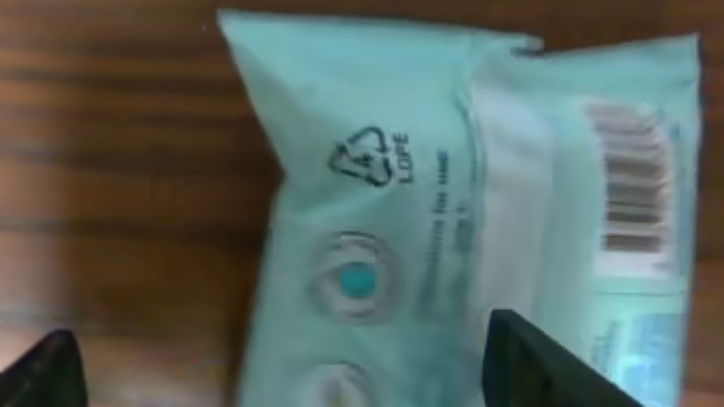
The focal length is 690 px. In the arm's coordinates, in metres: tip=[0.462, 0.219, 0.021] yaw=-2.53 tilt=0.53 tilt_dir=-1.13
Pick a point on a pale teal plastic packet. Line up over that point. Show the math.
Pale teal plastic packet: at (443, 285)
Spot straight below the gripper: (255, 355)
Offset right in the image ≈ 0.030 m
Offset up in the image ≈ 0.012 m
Image right, in the arm's axes = (cos(yaw), sin(yaw)) = (cos(-2.53), sin(-2.53)) = (-0.819, -0.574)
Image up, in the arm's axes = (-sin(yaw), cos(yaw)) = (0.574, -0.819)
Move = offset right × image right + offset up × image up = 0.030 × (-0.819, -0.574) + 0.012 × (0.574, -0.819) = (-0.018, -0.027) m
Goal = tip + move = (0.462, 0.219) + (-0.018, -0.027) = (0.444, 0.192) m
Length of the move = √((-0.018)² + (-0.027)²) = 0.032 m
Lined up already (within 0.02 m)? 0.032 ≥ 0.02, so no
